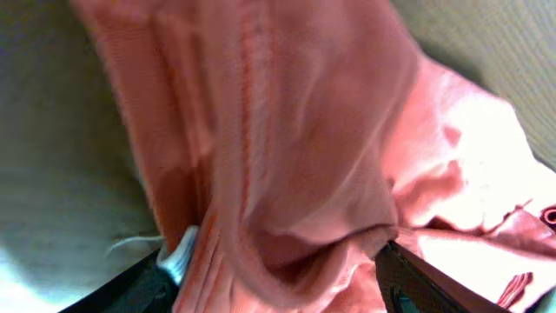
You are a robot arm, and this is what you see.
How far do the arm's fingertips sit from the wrinkled red cloth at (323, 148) in centimeters? Use a full sentence.
Answer:
The gap from the gripper tips to the wrinkled red cloth is around 4.0 cm.
